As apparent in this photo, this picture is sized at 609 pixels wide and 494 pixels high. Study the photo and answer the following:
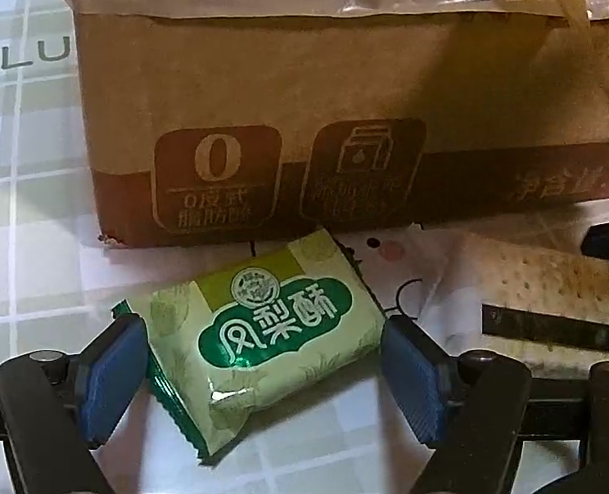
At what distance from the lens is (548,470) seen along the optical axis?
0.165 metres

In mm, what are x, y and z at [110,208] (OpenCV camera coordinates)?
(-57, -11, 174)

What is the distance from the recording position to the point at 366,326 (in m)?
0.170

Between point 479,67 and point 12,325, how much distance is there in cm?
15.6

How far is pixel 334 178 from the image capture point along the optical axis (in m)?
0.184

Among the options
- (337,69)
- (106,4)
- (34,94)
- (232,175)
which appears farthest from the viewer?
(34,94)

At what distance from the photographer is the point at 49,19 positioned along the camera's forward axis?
0.272 metres

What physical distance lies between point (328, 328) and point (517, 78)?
0.091 meters

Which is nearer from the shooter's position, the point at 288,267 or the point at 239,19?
the point at 239,19

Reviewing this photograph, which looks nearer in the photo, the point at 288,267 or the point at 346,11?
the point at 346,11

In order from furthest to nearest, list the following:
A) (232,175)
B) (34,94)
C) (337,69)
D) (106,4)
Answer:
(34,94)
(232,175)
(337,69)
(106,4)

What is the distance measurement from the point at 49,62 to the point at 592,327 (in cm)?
24.2

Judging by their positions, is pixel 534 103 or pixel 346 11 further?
pixel 534 103

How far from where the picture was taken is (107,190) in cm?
16.8

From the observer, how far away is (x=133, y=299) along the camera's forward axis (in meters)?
0.170

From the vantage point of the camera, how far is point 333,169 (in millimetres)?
182

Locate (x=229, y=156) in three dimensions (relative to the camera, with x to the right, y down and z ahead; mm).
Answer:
(-21, -25, 167)

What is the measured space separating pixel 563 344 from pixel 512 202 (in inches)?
2.71

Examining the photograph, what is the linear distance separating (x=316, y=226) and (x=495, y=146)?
0.211 ft

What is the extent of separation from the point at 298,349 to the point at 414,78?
0.079 meters

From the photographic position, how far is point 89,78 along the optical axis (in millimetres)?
137

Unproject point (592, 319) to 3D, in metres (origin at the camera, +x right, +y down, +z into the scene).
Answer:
(0.090, 0.024, 0.176)

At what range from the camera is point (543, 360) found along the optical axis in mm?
164
